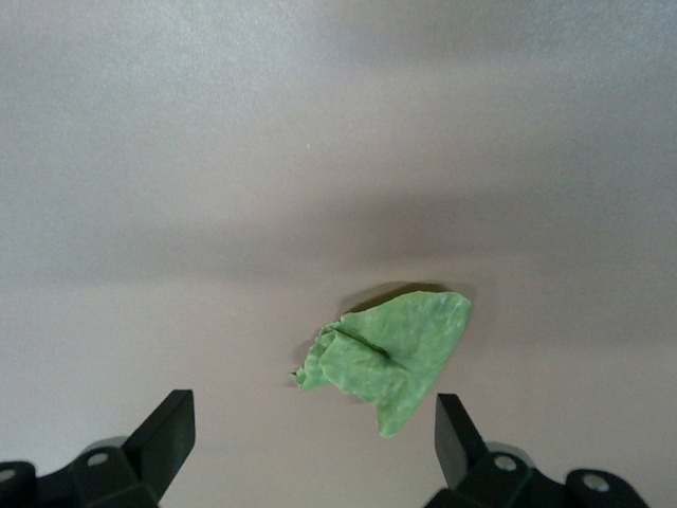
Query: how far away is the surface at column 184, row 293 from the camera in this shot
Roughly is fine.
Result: 28 centimeters
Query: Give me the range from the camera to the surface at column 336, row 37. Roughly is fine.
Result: 20 centimeters
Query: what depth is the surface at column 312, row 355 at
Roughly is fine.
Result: 29 centimeters
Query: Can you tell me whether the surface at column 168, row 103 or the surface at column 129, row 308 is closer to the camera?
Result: the surface at column 168, row 103
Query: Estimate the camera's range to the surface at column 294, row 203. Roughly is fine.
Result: 24 centimeters
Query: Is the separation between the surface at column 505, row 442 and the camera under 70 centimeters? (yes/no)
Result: yes
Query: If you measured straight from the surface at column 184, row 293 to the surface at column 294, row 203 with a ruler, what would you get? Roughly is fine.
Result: 10 centimeters
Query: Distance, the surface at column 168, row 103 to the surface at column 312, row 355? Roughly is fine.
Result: 18 centimeters
